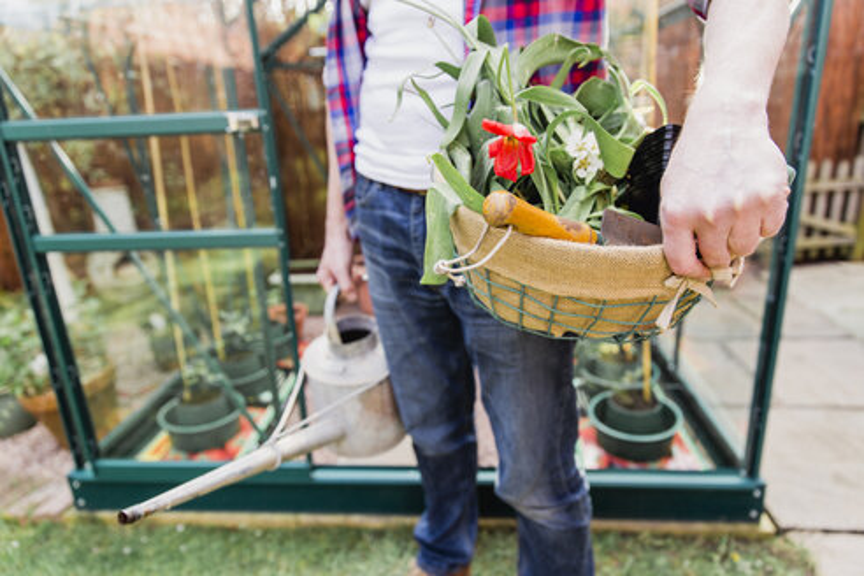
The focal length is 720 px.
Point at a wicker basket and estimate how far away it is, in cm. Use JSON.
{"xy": [571, 283], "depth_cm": 73.5}
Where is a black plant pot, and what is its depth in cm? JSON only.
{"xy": [634, 427], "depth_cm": 172.1}
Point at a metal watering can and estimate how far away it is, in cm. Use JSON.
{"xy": [332, 422], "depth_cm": 125.6}
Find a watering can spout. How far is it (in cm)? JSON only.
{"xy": [241, 468], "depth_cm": 104.5}
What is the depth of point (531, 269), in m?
0.746
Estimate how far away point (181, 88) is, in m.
1.774
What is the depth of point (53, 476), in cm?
179.1
